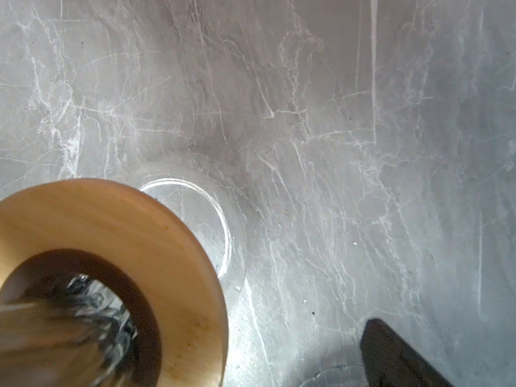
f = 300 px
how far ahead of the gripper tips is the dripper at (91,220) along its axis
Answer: 16 millimetres
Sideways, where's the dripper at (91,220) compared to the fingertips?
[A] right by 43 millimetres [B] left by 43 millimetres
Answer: B
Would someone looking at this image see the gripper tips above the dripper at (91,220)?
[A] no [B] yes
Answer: A
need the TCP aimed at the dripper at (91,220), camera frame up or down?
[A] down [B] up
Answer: B
